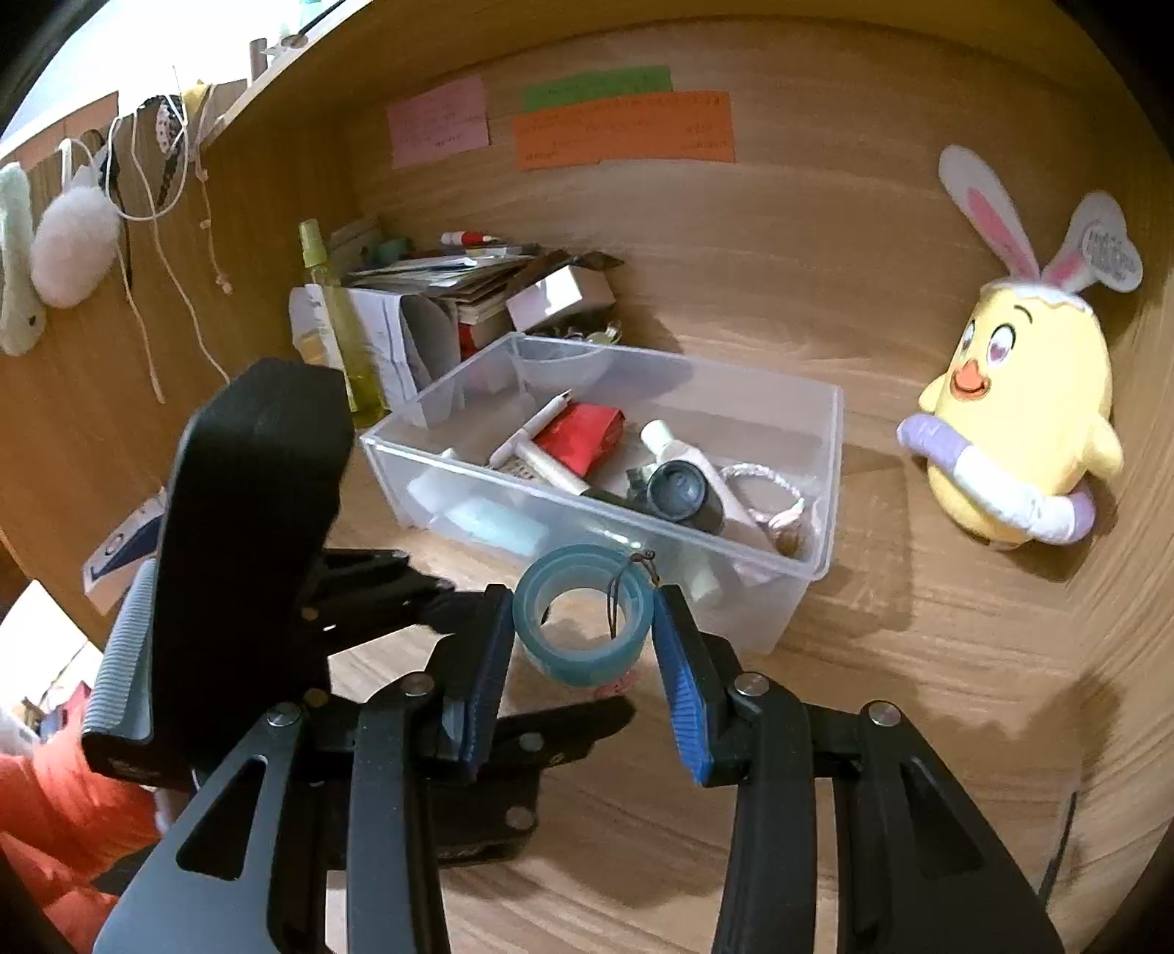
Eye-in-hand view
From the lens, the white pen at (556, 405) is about 13.0 inches away.
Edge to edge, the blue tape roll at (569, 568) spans 1.5 inches.
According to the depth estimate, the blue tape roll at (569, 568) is 5.1 inches from the camera.
